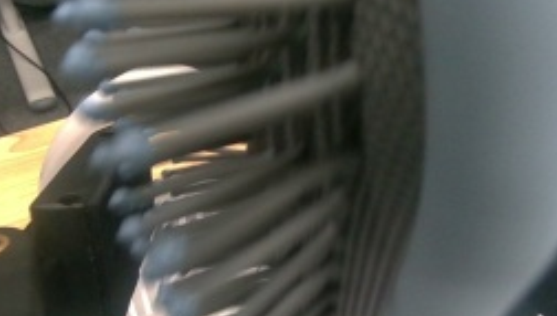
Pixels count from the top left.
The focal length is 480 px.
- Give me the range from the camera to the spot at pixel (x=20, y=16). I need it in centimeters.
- about 140.0 cm
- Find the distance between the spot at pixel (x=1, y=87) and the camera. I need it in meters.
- about 1.265 m
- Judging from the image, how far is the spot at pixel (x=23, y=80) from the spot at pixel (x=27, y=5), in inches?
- about 16.1 in
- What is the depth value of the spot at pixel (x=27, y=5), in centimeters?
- about 150.5 cm
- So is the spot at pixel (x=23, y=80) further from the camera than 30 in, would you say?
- yes
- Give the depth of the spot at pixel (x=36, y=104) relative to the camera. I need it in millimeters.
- about 1197 mm
